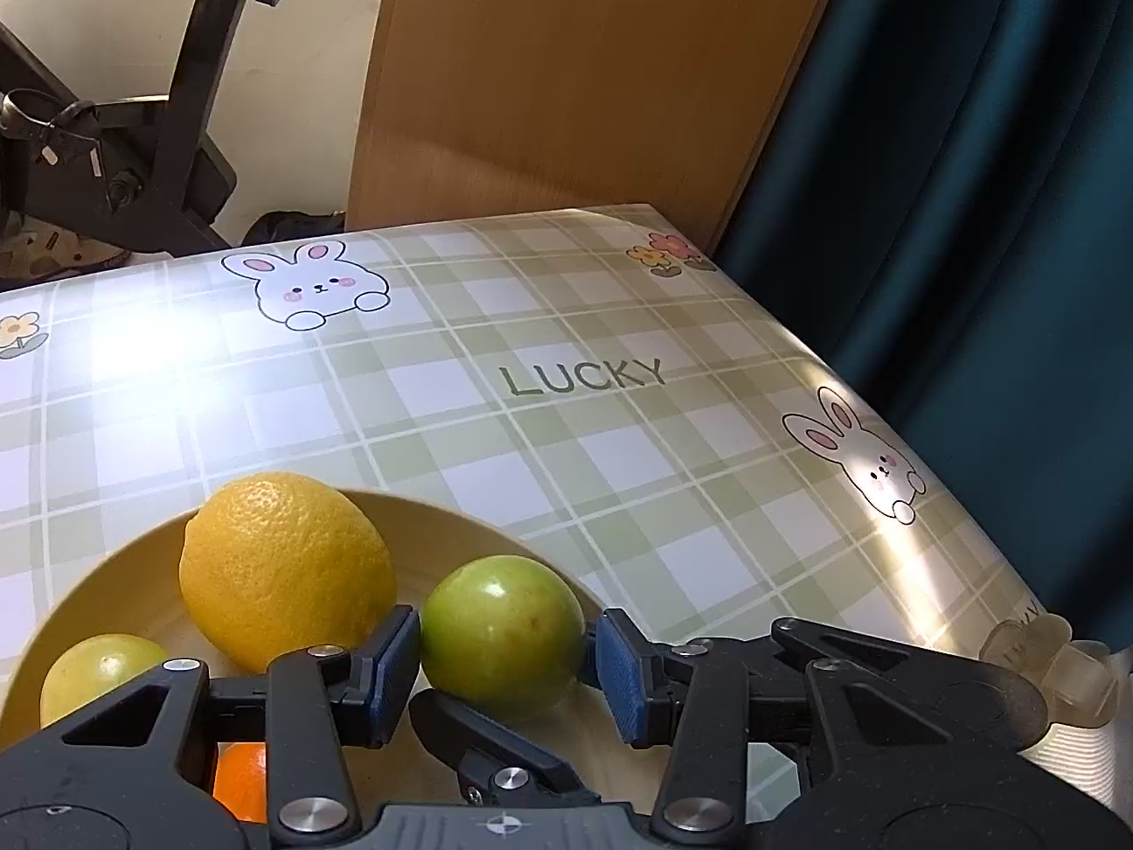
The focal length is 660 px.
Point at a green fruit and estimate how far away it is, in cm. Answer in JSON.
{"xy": [501, 624], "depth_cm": 14.0}
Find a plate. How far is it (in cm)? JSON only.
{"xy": [132, 593], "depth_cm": 16.7}
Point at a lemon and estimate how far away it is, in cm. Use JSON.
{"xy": [282, 565], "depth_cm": 15.0}
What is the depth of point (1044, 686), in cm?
20.7
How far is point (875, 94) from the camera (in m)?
0.365
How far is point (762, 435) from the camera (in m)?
0.316
